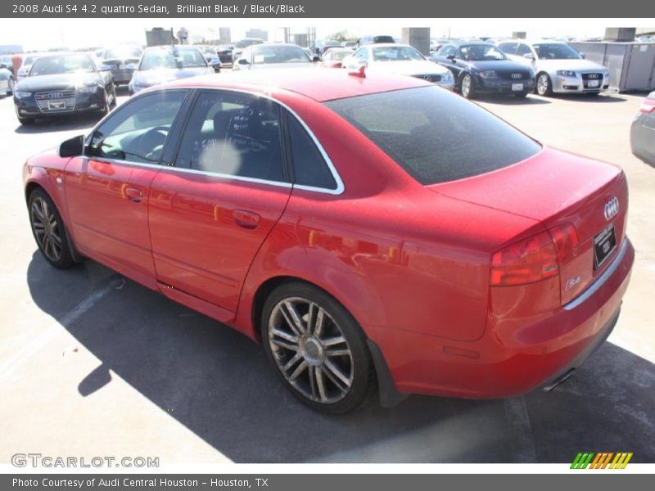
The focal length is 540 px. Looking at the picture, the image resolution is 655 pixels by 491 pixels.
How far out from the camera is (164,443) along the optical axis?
2.73 metres

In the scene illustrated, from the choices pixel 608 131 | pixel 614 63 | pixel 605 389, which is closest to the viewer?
pixel 605 389

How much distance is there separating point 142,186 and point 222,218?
0.82 meters

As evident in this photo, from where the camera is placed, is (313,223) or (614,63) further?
(614,63)

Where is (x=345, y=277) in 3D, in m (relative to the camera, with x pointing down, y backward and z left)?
(0.14, -2.43, -0.08)

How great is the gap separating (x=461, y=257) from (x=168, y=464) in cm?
171

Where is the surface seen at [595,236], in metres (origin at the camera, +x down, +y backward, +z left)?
(-0.04, -2.41, -1.19)

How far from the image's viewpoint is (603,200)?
2.49 metres

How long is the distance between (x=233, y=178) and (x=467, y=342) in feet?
5.07

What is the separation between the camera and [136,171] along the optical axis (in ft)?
11.6

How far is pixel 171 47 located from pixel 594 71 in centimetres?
1074

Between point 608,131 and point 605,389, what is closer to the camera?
point 605,389

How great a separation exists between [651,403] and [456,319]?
1.42m

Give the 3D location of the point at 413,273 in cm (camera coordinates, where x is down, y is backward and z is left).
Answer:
(12, -224, -35)

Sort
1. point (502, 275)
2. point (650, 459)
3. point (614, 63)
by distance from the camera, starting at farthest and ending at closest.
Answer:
point (614, 63) > point (650, 459) > point (502, 275)

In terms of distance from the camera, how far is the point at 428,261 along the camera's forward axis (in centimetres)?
221

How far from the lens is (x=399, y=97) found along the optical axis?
10.2 ft

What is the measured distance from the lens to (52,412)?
2.98 m

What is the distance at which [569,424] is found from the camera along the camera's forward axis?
2.71 meters

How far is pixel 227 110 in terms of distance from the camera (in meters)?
3.17

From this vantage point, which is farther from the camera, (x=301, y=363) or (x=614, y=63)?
(x=614, y=63)

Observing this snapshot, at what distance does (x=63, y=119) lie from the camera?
44.4 ft

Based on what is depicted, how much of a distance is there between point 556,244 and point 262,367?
6.26 ft
